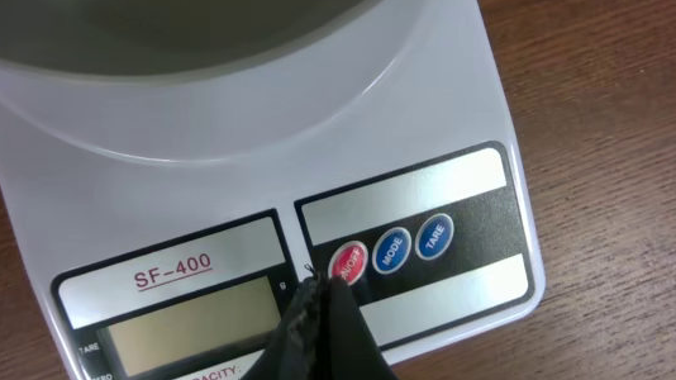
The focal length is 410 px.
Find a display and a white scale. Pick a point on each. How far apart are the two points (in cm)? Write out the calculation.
Display: at (228, 317), depth ≈ 12.7 cm
White scale: at (350, 174), depth ≈ 12.6 cm
Difference in the image plane ≈ 5.8 cm
Depth difference = 12.7 - 12.6 = 0.1 cm
Distance = √(difference in the image plane² + depth difference²) = √(5.8² + 0.1²) = 5.8 cm
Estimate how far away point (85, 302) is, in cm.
12.1
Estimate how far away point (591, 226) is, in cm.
15.6
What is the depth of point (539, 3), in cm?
15.6
